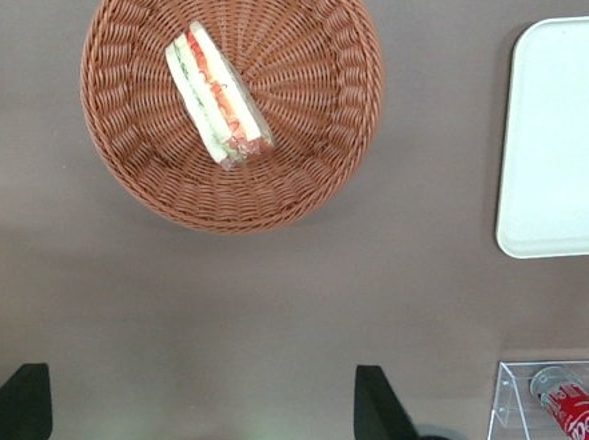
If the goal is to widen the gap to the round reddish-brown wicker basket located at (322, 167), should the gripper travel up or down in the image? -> down
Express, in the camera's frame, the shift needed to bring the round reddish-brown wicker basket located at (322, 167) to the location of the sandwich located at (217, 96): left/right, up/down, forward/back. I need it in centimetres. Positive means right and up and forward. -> -10.6, 5.7, -8.2
